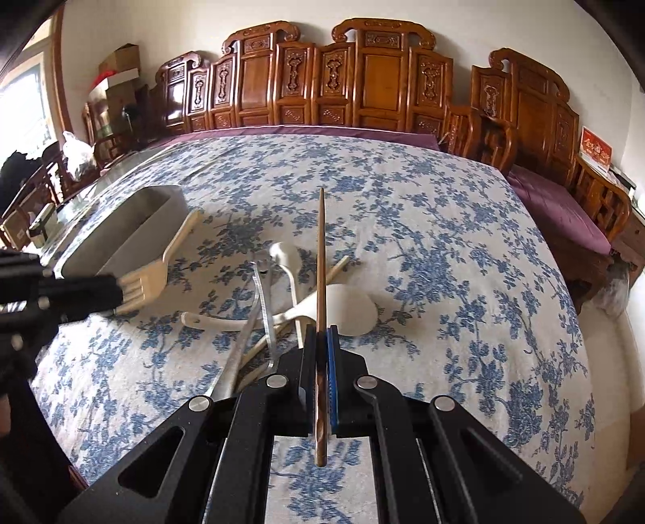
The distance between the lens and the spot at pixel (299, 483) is 4.7 inches.
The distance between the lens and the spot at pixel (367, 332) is 7.8 inches.
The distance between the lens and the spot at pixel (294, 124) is 45.7 inches.
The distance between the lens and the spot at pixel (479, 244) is 11.0 inches.
